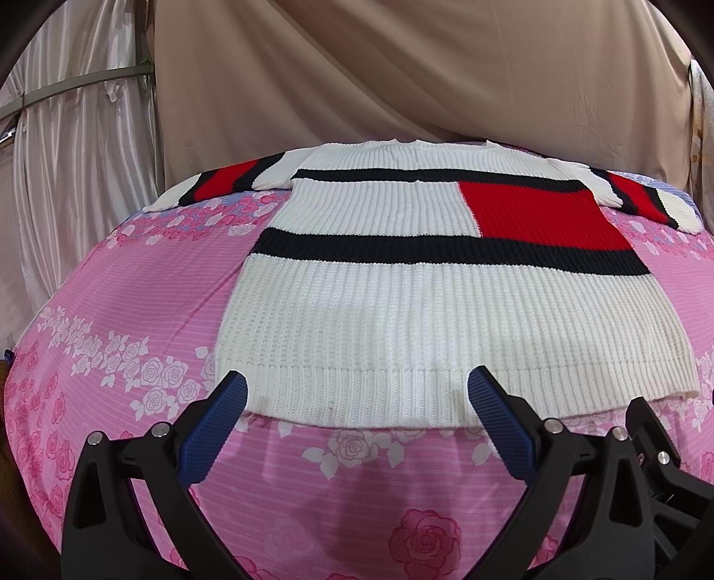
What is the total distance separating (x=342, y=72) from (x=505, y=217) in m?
0.455

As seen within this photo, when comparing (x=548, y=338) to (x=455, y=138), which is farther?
(x=455, y=138)

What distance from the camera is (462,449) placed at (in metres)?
0.115

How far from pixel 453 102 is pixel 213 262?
1.717 ft

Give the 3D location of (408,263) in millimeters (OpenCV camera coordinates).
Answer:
(46, -27, 232)

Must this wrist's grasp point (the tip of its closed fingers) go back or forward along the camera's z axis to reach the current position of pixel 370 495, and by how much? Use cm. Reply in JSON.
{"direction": "back", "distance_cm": 2.6}

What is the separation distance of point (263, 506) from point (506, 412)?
119mm

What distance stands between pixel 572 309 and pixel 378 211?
0.761 ft

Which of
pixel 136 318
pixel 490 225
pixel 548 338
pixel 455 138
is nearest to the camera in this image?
pixel 548 338

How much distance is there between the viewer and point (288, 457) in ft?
0.403

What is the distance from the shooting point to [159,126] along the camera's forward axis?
1.598ft

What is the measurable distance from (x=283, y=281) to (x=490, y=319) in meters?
0.168

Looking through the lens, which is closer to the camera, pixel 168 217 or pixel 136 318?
pixel 136 318

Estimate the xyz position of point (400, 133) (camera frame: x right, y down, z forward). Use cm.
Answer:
(10.2, -36.4, 54.3)

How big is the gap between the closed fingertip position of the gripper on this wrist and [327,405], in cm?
3.5

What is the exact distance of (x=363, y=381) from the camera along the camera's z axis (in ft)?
0.508

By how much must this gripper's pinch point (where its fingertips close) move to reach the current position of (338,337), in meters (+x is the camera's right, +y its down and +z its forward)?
(-0.010, -0.007, 0.051)

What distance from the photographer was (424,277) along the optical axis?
217 mm

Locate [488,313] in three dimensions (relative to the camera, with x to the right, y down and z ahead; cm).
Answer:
(9.6, 1.4, 18.1)

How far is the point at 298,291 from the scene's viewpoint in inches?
8.62

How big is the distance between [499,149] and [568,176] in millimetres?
161

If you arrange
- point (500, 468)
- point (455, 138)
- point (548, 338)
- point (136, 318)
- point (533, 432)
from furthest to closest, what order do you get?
point (455, 138)
point (136, 318)
point (548, 338)
point (500, 468)
point (533, 432)

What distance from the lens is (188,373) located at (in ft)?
0.547

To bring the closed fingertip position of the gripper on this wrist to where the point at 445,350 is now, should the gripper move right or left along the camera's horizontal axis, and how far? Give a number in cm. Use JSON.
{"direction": "right", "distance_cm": 5.6}

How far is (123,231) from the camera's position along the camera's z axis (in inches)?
17.41

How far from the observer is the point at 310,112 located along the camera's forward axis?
1.727 feet
